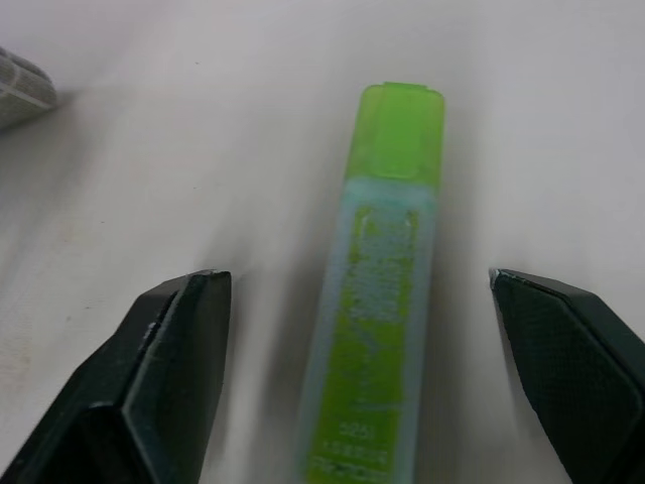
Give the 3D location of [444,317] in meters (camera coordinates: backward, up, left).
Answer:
(-0.095, -0.018, -0.031)

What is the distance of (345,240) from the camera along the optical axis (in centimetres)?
8.5

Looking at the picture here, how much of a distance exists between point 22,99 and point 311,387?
13.1 centimetres

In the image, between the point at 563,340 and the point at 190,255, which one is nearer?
the point at 563,340

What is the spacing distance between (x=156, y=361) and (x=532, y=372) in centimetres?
7.0

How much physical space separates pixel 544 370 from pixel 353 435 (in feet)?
0.127

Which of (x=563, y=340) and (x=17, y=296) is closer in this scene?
(x=563, y=340)

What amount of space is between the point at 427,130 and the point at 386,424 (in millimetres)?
66

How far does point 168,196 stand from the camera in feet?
0.386

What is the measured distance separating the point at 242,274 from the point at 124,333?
4.4cm

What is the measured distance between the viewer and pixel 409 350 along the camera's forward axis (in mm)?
76

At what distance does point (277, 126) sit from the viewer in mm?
125

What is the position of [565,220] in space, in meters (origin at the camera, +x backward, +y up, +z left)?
(-0.104, 0.005, -0.066)

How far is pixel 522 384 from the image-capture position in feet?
0.287

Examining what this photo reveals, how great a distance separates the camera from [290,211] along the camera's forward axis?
0.367 feet

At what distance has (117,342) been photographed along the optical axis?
62mm

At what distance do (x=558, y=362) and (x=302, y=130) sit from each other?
9.0 cm

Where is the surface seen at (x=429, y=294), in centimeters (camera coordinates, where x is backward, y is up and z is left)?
(-9.7, -1.3, -2.7)

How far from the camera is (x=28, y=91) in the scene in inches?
5.01

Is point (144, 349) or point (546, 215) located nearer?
point (144, 349)

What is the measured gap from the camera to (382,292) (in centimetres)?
8.0
